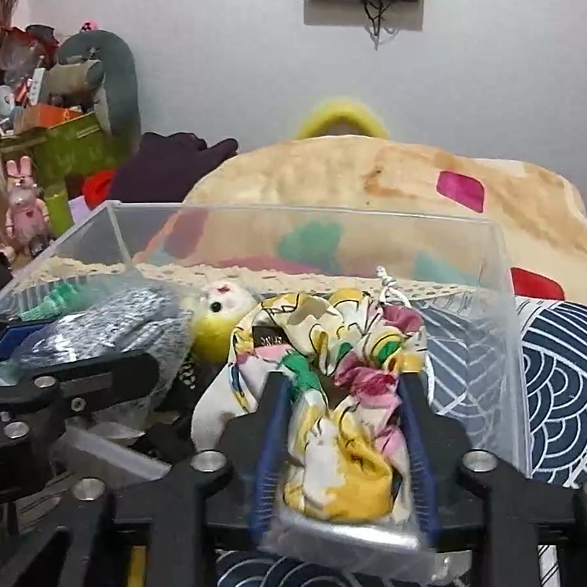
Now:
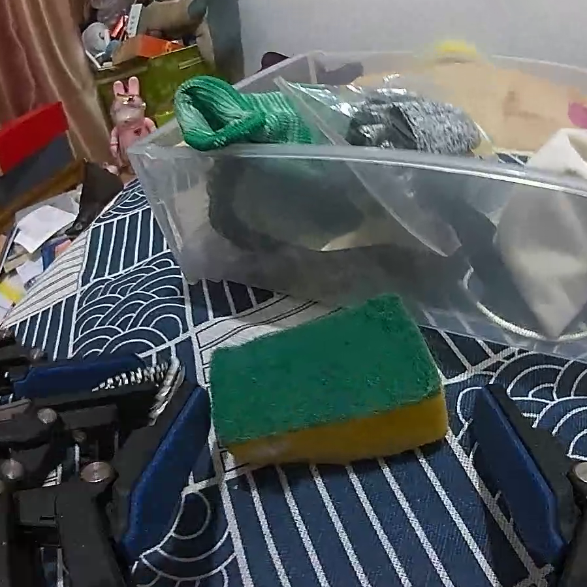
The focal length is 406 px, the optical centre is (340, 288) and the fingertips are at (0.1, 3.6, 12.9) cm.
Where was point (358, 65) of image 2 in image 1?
[160, 212]
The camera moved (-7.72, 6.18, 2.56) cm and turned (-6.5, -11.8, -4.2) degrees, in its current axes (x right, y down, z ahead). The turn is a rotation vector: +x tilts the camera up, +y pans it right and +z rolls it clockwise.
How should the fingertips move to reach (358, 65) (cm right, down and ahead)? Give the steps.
Match in image 1: (160, 212)
Lens distortion: too large to triangulate
Estimated depth ≈ 24.2 cm
Right of the camera ≈ 1.2 cm
Down from the camera ≈ -15.0 cm
From the fingertips = (right, down, depth) − fingertips = (1.2, -15.0, 24.2) − (0.1, 3.6, 12.9) = (1.1, -18.6, 11.3) cm
Between the fingers? no
